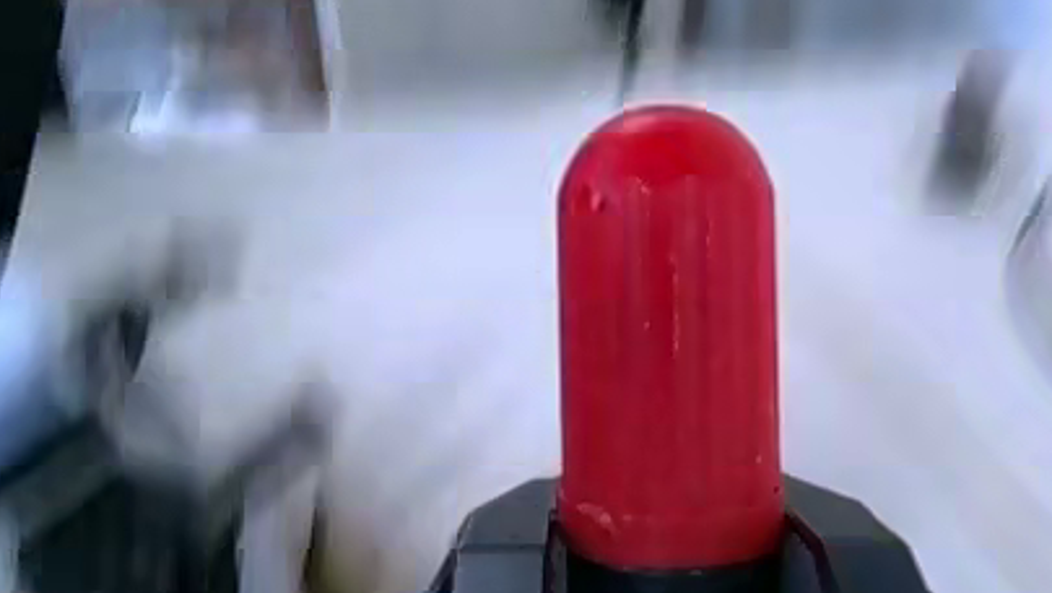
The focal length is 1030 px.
check: width of the red cap at <666, 321> < 4 centimetres? (yes/no) -> yes
From the camera, how far is the red cap at <666, 321> in cm? Reply in plain English. -> Seen from the camera, the red cap at <666, 321> lies at a depth of 7.6 centimetres.
How long do you think the red cap at <666, 321> is in cm? Reply in plain English. -> From one end to the other, the red cap at <666, 321> is roughly 3.5 centimetres.
